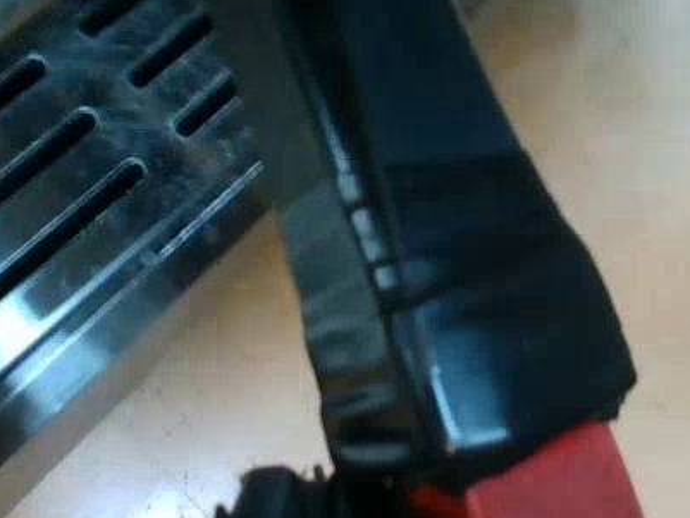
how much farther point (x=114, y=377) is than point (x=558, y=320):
13.8 centimetres.
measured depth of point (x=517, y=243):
10.4 centimetres.
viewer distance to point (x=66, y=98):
23.6 centimetres.
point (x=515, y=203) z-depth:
10.6 centimetres.
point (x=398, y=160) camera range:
10.1 centimetres.
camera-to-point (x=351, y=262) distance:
10.1 centimetres.
